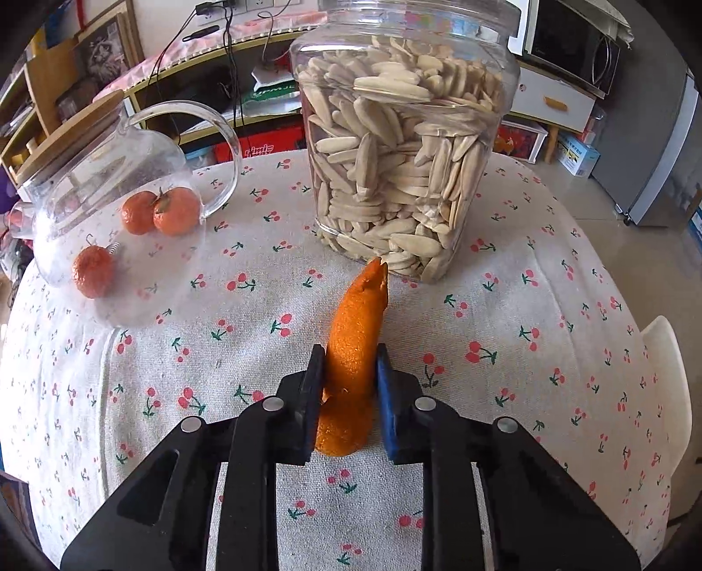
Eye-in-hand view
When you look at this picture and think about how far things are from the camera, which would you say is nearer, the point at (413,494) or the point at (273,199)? the point at (413,494)
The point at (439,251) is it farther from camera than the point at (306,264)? nope
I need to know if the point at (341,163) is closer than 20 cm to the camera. yep
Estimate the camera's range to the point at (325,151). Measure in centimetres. 10.8 cm
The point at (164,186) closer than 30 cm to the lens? yep
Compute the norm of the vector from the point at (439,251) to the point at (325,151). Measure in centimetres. 7.4 cm
